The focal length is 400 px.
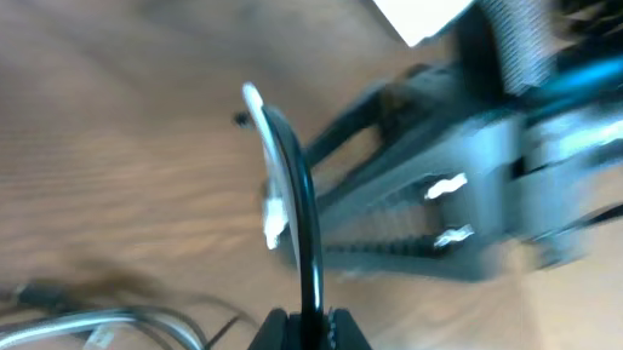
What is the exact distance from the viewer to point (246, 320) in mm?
365

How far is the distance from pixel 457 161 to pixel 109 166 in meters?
0.292

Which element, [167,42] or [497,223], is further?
[167,42]

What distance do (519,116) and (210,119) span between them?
33.3 cm

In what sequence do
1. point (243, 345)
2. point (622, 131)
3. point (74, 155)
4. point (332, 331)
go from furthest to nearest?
point (243, 345), point (74, 155), point (622, 131), point (332, 331)

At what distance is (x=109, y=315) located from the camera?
28.8 centimetres

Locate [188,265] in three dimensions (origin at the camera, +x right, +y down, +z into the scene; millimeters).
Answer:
(-108, 80, 343)

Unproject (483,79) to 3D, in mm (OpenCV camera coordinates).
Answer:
(64, -36, 148)

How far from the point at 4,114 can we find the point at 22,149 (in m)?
0.028

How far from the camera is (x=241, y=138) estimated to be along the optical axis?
432 mm

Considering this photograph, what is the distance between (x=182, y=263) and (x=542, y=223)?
0.289 metres

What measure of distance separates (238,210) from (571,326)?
78.1cm

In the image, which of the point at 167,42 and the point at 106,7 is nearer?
the point at 106,7

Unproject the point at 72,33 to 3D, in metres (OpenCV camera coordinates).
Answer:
(-0.205, -0.121, 0.339)

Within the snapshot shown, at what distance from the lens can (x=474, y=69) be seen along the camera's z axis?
0.151 m

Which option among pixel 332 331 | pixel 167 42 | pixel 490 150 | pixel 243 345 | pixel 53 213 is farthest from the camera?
pixel 167 42

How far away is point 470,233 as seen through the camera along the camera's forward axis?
0.136m

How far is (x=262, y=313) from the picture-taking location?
1.243ft

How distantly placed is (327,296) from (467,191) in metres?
0.342

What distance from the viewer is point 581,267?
0.771m

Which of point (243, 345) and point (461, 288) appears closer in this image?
point (243, 345)

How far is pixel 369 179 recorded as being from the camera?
0.435 ft

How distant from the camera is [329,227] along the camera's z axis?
13.8 cm
